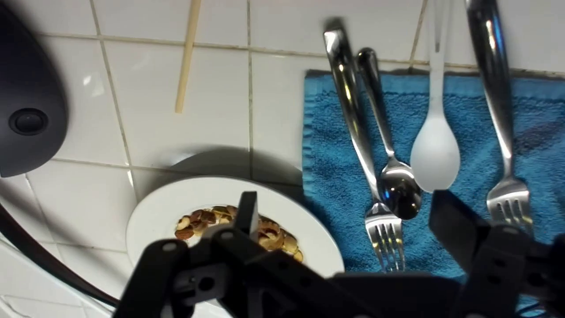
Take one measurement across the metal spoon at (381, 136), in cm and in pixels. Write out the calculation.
Actual size ≈ 12.5 cm
Edges: (356, 59), (409, 218)
Size in the image = √((409 − 356)² + (218 − 59)²) = 168 px
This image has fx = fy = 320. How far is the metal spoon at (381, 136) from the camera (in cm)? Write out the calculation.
Distance = focal length × actual size / size in the image = 320 × 12.5 / 168 = 23.8 cm
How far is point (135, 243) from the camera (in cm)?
30.7
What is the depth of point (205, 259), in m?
0.11
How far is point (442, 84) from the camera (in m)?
0.21
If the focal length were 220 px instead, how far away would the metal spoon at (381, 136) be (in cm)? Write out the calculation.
Distance = focal length × actual size / size in the image = 220 × 12.5 / 168 = 16.4 cm
